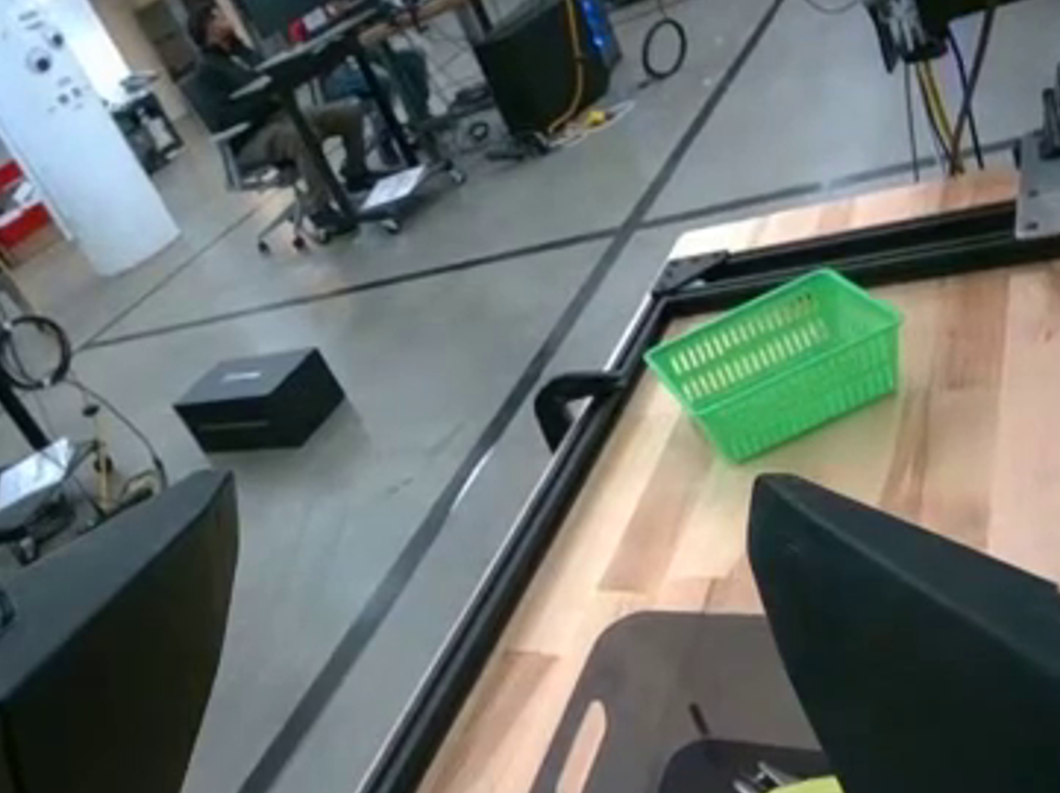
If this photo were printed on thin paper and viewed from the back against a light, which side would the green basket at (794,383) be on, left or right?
left
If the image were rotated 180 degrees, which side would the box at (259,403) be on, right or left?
right
